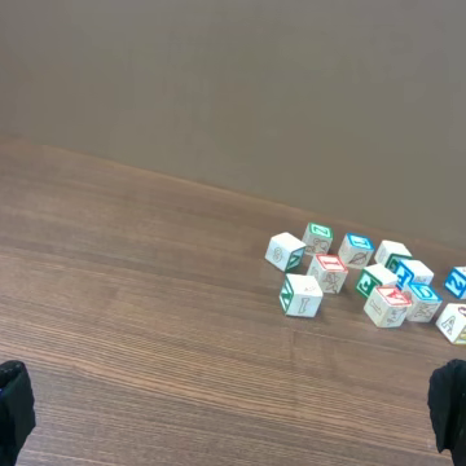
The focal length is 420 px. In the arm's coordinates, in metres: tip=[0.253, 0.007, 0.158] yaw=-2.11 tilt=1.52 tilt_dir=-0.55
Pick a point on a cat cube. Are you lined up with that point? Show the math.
Cat cube: at (461, 324)
Spot straight below the gripper: below the picture
Gap right in the picture ≈ 0.268 m
Gap up in the picture ≈ 0.258 m
Picture right, in the arm's axes = (cos(yaw), sin(yaw)) = (cos(-2.11), sin(-2.11)) = (-0.513, -0.858)
Picture up, in the arm's axes = (-sin(yaw), cos(yaw)) = (0.858, -0.513)
Move = gap right * picture right + gap up * picture up = 0.268 * (-0.513, -0.858) + 0.258 * (0.858, -0.513) = (0.084, -0.362) m
New position = tip + move = (0.253, 0.007) + (0.084, -0.362) = (0.337, -0.355) m
Length of the move = sqrt(0.084^2 + (-0.362)^2) = 0.372 m
Lined up (within 0.02 m)? 0.372 >= 0.02, so no
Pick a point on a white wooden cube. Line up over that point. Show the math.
White wooden cube: at (285, 250)
Spot straight below the gripper: below the picture
Gap right in the picture ≈ 0.089 m
Gap up in the picture ≈ 0.329 m
Picture right, in the arm's axes = (cos(yaw), sin(yaw)) = (cos(-2.11), sin(-2.11)) = (-0.513, -0.858)
Picture up, in the arm's axes = (-sin(yaw), cos(yaw)) = (0.858, -0.513)
Move = gap right * picture right + gap up * picture up = 0.089 * (-0.513, -0.858) + 0.329 * (0.858, -0.513) = (0.237, -0.245) m
New position = tip + move = (0.253, 0.007) + (0.237, -0.245) = (0.490, -0.238) m
Length of the move = sqrt(0.237^2 + (-0.245)^2) = 0.341 m
Lined up before the move (within 0.02 m)? 0.341 >= 0.02, so no
